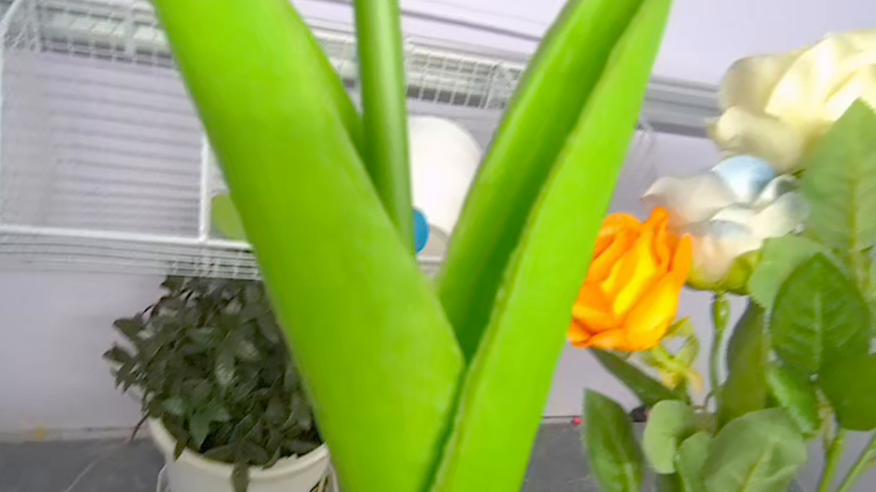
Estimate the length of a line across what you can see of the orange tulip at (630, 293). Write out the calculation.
Real span ≈ 6.9 cm
Edges: (612, 349), (659, 208)
Span in pixels = √((659 - 612)² + (349 - 208)²) = 149 px
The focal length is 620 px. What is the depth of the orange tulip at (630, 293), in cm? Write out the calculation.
Distance = focal length × real span / span in pixels = 620 × 6.9 / 149 = 28.7 cm
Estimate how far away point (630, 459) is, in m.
0.327
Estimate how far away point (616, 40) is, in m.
0.080
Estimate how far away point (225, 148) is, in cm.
7.0
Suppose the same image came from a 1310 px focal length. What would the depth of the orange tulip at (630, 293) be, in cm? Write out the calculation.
Distance = focal length × real span / span in pixels = 1310 × 6.9 / 149 = 60.7 cm
